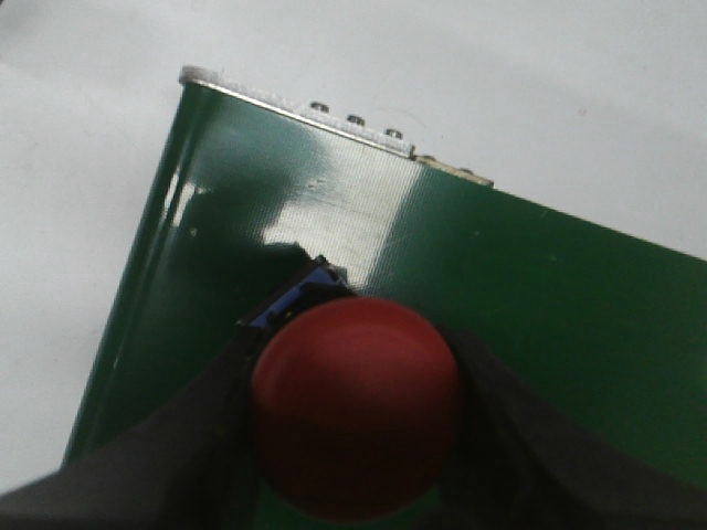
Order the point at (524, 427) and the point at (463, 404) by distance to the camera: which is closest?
The point at (524, 427).

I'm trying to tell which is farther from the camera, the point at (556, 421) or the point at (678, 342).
The point at (678, 342).

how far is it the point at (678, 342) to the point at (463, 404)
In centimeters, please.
15.2 centimetres.

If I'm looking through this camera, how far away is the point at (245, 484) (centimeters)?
9.7 centimetres.

